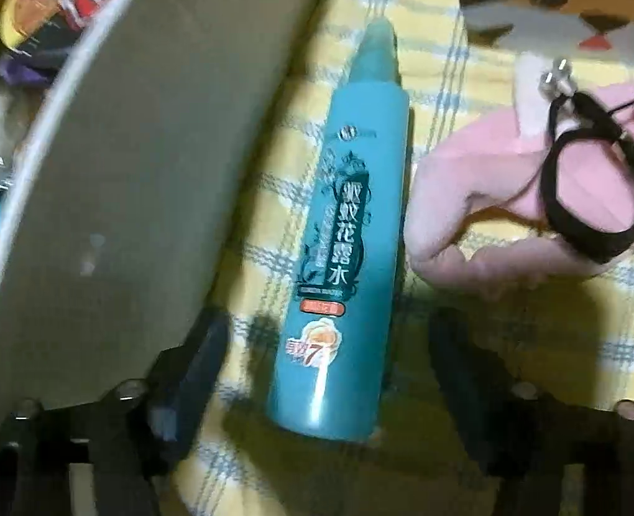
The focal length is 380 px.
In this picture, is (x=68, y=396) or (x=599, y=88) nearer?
(x=68, y=396)

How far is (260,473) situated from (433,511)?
6.8cm

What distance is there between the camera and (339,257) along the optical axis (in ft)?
0.401

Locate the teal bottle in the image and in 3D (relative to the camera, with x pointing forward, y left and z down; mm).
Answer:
(342, 262), at (121, -8, 2)

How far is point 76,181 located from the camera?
8.2 cm

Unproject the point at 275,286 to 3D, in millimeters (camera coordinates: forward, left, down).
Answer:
(151, 16, 11)

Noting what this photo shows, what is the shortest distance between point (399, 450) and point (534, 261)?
0.081 meters

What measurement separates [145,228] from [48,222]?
3.8cm

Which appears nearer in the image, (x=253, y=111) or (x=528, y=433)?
(x=528, y=433)

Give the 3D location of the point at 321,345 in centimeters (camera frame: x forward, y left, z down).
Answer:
(11.7, -0.1, 2.7)

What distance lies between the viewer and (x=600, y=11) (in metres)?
0.103

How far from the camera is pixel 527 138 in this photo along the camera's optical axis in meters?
0.122

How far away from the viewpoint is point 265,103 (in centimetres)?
16.2

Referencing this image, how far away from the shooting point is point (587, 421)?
6.5 cm

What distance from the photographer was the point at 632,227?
0.321 feet

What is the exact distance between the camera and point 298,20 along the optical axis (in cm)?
16.8

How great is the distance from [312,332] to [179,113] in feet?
0.268

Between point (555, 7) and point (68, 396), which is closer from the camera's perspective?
point (68, 396)
